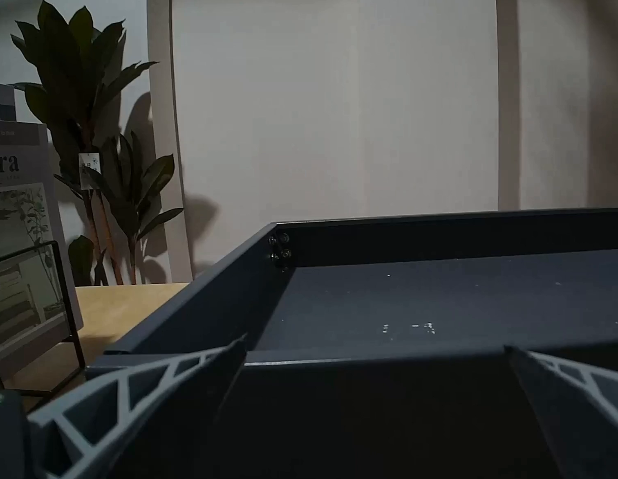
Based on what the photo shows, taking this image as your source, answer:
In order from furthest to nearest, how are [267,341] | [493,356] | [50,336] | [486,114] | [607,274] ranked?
[486,114] → [50,336] → [607,274] → [267,341] → [493,356]

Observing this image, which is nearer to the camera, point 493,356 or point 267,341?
point 493,356

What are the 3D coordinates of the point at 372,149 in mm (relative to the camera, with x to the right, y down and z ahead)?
(226, -332, 1451)

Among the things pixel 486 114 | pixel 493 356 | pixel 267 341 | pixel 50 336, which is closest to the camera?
pixel 493 356

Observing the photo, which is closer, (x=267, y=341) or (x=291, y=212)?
(x=267, y=341)

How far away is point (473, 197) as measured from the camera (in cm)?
142.7

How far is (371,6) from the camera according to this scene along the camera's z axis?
136.1 cm

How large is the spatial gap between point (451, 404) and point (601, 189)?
1857 millimetres

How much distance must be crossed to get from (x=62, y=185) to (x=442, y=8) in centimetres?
162.5

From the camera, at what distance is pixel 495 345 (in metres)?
0.13

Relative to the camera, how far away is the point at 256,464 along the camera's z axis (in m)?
0.15

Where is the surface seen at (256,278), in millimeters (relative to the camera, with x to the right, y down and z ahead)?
(-49, 36, 370)

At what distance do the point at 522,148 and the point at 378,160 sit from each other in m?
0.65

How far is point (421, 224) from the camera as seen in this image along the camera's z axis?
45.9 centimetres

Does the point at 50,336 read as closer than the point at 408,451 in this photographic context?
No

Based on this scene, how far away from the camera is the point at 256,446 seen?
14.6 centimetres

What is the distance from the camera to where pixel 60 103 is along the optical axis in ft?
4.31

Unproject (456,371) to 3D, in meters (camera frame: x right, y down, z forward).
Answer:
(0.050, 0.046, 0.130)

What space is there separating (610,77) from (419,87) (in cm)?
89.1

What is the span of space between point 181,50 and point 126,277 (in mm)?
959

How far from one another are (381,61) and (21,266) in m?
1.33

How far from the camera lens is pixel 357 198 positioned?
167.7 centimetres

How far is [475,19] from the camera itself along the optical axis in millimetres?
1315
